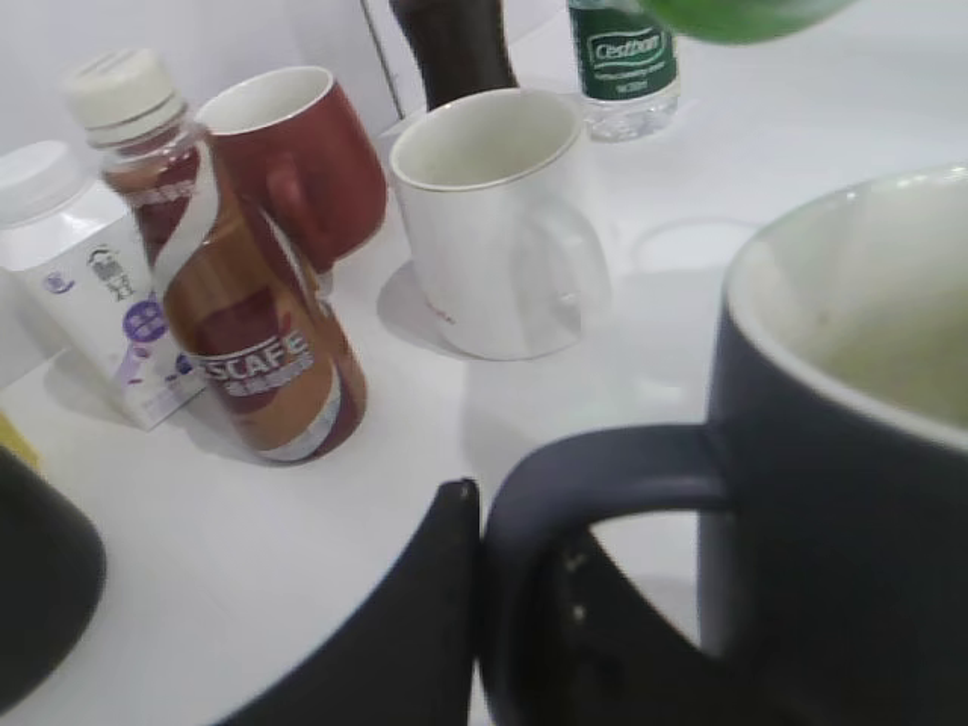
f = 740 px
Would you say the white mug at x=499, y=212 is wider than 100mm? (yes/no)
No
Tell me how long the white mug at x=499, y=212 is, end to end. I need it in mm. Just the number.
118
